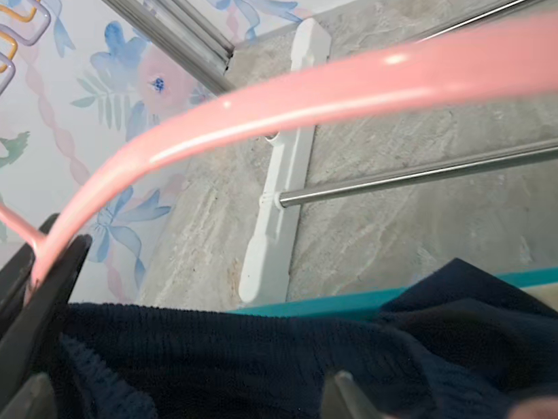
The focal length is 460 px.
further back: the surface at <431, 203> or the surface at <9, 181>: The surface at <9, 181>.
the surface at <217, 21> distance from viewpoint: 838 mm.
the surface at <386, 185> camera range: 486 mm.
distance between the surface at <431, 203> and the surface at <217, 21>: 557 mm.
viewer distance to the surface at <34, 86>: 642 mm.
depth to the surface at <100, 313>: 195 mm.
